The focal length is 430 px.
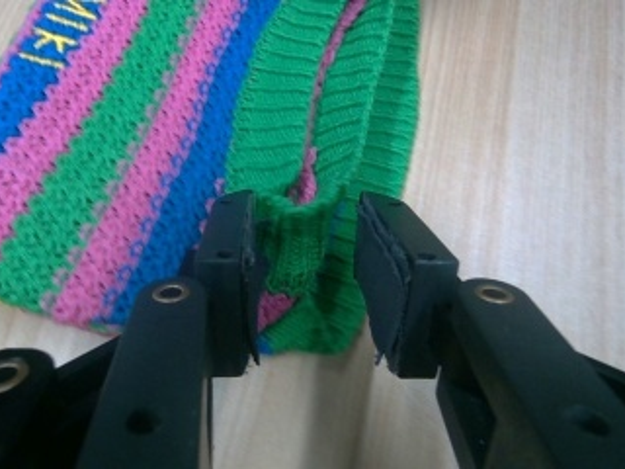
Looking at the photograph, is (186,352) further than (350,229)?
No

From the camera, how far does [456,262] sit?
7.8 cm

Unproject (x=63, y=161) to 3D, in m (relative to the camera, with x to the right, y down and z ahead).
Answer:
(-0.075, -0.022, 0.122)

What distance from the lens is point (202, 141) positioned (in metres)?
0.131

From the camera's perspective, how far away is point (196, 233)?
4.32 inches

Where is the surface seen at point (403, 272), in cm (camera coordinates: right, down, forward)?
(1.6, 0.7, 8.0)

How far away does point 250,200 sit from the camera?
100 millimetres

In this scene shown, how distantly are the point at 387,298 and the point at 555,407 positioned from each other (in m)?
0.037

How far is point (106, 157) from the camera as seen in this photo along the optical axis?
0.124 m

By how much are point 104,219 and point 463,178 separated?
4.19 inches

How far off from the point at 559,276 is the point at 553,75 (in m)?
0.069

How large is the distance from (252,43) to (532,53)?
94mm

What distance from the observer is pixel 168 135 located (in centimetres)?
12.9

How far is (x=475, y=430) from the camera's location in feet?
0.225

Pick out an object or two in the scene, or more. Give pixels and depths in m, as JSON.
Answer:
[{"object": "green cuff", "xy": [305, 229], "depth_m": 0.107}]

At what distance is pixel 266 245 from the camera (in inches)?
4.23

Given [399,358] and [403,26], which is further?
[403,26]
